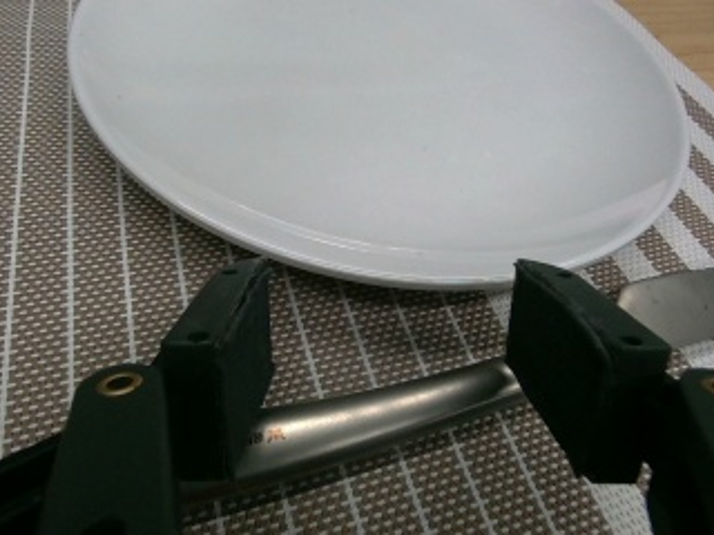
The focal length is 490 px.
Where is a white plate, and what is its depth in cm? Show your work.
Location: (411, 141)
Endpoints: (105, 144), (688, 144)
Span in pixels = 688 - 105 = 583 px
True span ≈ 17.0 cm
Depth = focal length · true span / span in pixels = 490 · 17.0 / 583 = 14.3 cm
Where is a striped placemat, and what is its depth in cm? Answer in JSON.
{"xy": [43, 268], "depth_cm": 11.8}
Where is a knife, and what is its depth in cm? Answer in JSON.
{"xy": [692, 306], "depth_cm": 13.2}
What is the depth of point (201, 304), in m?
0.077
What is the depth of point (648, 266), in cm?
14.4
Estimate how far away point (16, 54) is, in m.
0.162
